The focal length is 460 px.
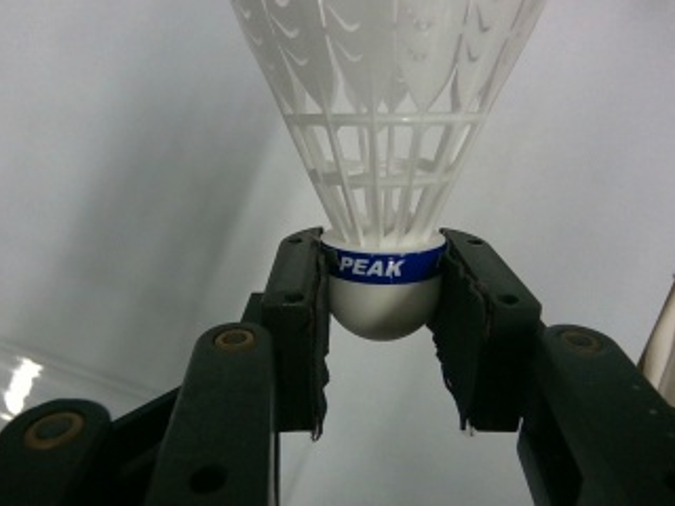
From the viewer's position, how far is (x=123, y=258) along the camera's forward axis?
0.704 feet

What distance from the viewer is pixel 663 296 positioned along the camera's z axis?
0.25 metres

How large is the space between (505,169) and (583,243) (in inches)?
2.30

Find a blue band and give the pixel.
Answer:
(384, 266)

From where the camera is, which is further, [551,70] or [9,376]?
[551,70]

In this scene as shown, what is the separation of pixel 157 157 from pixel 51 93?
5.3 centimetres

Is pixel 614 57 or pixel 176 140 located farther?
pixel 614 57

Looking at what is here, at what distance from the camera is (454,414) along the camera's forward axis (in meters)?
0.24

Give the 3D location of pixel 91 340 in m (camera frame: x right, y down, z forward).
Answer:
(-0.116, 0.041, 0.216)

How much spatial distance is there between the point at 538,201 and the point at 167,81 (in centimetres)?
19.2

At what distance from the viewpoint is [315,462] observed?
23.3 centimetres

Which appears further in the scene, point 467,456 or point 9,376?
point 467,456

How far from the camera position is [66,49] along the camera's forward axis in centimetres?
20.5

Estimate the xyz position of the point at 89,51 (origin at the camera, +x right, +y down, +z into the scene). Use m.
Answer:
(-0.113, -0.092, 0.207)

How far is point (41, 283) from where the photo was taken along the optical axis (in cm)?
21.1

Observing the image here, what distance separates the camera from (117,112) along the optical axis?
0.21 metres

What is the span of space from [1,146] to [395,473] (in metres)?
0.25

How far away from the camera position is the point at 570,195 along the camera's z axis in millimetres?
239
